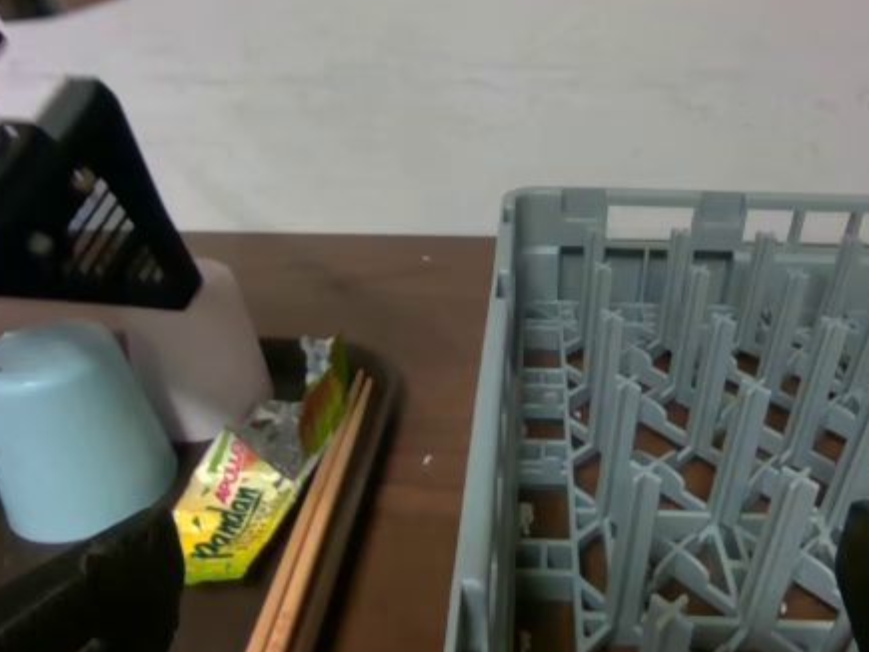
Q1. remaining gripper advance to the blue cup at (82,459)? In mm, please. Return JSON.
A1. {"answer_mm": 162}

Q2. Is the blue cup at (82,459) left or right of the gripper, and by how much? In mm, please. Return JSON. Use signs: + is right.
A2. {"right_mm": -191}

